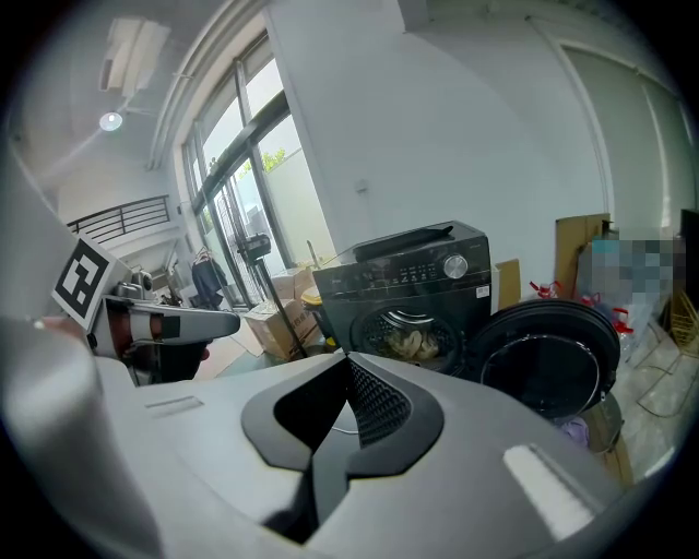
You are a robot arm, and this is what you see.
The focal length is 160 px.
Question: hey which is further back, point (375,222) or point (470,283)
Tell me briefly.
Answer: Point (375,222), I'd say.

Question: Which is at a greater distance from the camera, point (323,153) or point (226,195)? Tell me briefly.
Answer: Point (226,195), I'd say.

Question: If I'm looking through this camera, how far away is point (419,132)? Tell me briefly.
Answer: I'd say 80.3 centimetres.

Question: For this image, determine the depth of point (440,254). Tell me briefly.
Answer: 40.3 centimetres or so.

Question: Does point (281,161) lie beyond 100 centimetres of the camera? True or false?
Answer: True.

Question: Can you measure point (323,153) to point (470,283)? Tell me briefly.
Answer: Close to 131.0 centimetres.

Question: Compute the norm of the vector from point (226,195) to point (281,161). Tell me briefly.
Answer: That's roughly 126.6 centimetres.

